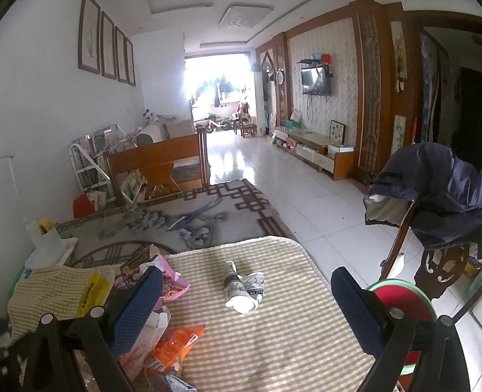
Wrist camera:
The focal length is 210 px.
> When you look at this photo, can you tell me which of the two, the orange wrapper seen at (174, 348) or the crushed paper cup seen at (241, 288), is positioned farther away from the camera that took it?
crushed paper cup
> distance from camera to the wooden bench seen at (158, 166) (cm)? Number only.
74.5
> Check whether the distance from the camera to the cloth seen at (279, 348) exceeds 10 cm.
Yes.
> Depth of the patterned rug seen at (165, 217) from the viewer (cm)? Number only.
60.3
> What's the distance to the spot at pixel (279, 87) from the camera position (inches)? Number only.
150.6
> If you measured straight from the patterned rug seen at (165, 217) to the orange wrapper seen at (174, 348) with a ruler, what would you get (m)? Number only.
0.443
